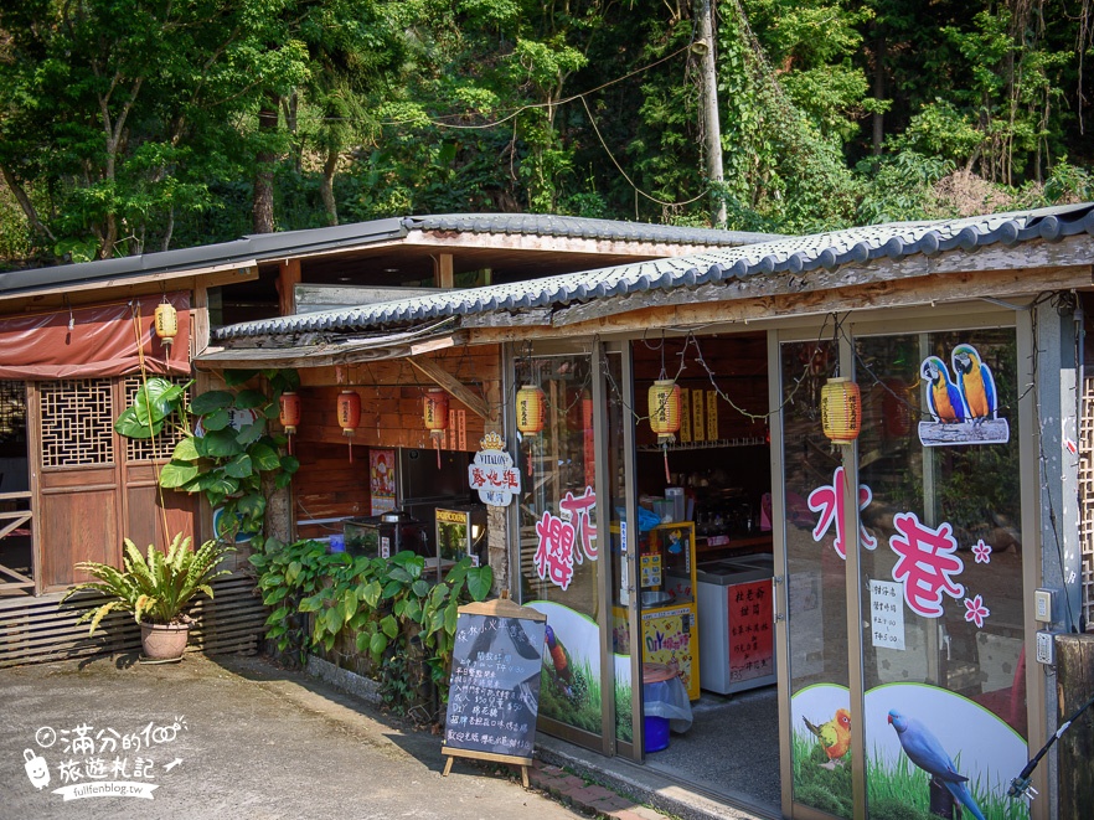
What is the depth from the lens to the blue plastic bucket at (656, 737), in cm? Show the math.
Opposite edges: (655, 716), (655, 752)
True size across the line of sight ~ 25.4 cm
Apparent size = 752 - 716 = 36 px
Focal length ~ 1000 px
Depth = focal length * true size / apparent size = 1000 * 25.4 / 36 = 705.6 cm
